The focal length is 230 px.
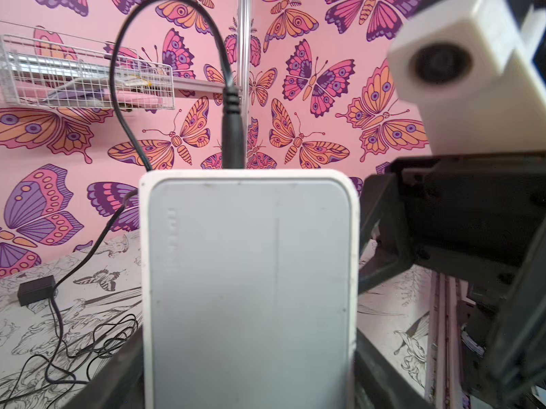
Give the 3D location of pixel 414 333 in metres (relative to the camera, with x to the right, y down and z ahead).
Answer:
(0.239, 0.206, 0.426)

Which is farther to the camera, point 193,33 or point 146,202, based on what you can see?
point 193,33

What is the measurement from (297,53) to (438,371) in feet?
2.654

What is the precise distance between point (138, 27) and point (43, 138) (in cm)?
35.3

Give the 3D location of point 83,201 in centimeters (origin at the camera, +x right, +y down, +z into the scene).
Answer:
(-47.8, -0.7, 53.1)

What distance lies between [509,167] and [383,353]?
0.106 m

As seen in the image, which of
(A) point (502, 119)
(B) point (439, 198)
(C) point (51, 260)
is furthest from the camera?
(C) point (51, 260)

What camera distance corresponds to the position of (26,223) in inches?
17.64

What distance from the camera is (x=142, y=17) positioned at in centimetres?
56.1

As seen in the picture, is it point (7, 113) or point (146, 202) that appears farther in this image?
point (7, 113)

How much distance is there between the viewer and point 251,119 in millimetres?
918

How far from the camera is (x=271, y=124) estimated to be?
0.876 m

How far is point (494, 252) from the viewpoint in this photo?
0.459ft

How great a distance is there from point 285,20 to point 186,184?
2.900 feet

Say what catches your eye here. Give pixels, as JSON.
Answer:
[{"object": "black plug", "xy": [232, 134]}]

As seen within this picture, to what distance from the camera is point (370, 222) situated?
0.144 m

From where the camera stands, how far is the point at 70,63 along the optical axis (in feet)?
1.368

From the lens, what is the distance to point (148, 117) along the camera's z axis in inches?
24.72
